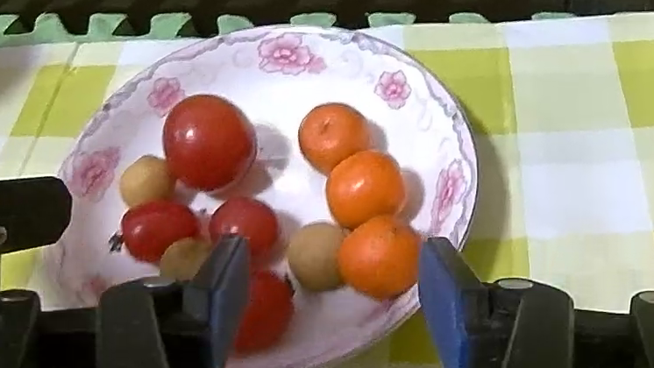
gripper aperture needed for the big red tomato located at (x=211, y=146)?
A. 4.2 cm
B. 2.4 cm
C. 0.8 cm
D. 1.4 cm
A
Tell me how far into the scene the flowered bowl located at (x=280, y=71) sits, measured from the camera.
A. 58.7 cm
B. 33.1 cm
B
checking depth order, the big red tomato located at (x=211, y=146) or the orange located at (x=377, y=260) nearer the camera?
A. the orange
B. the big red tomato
A
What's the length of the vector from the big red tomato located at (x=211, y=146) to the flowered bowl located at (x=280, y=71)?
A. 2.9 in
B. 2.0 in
A
